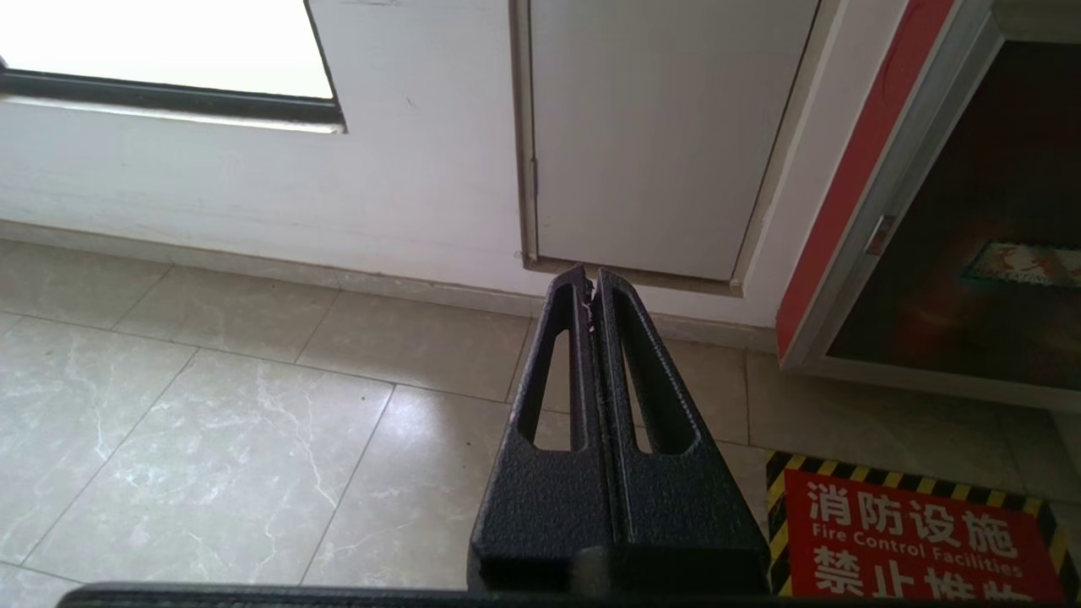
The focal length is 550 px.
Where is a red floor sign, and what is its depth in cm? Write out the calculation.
Position in the image: (913, 540)
Opposite edges: (768, 524), (1054, 530)
Size in pixels = √((1054 - 768)² + (530 - 524)²) = 286 px
Real size ≈ 59.3 cm
Depth = focal length · real size / size in pixels = 550 · 59.3 / 286 = 114.0 cm
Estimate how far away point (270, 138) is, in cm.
130.3
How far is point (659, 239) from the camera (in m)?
1.324
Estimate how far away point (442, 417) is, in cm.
134.2
